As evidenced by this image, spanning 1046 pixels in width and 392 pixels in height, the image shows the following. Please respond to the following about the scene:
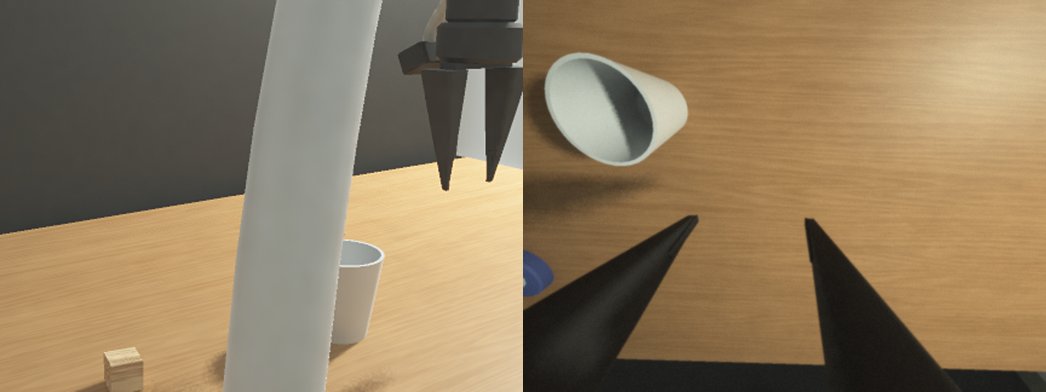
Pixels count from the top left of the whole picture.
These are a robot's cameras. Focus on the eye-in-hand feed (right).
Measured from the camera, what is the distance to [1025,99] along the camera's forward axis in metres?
0.223

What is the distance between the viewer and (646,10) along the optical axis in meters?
0.194

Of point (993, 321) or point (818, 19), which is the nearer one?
point (818, 19)

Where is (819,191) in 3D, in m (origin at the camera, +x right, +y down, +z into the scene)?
(0.045, -0.006, 0.273)

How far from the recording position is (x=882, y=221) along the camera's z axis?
0.960ft

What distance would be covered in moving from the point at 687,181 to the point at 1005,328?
609 millimetres

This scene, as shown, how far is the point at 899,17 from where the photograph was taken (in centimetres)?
19.4

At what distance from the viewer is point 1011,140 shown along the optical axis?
0.242 m

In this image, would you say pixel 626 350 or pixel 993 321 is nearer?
pixel 993 321

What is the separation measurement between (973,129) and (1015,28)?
9.1 cm

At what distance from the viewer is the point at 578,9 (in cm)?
19.4

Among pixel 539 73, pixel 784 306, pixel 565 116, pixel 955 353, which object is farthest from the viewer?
pixel 955 353

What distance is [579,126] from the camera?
6.76 inches

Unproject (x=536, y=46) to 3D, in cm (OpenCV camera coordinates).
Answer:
(-24.1, -14.6, 20.7)

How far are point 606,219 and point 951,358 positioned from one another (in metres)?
0.685

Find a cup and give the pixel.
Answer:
(612,108)

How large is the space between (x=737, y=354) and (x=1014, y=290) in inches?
20.27

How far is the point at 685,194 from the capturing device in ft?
0.909
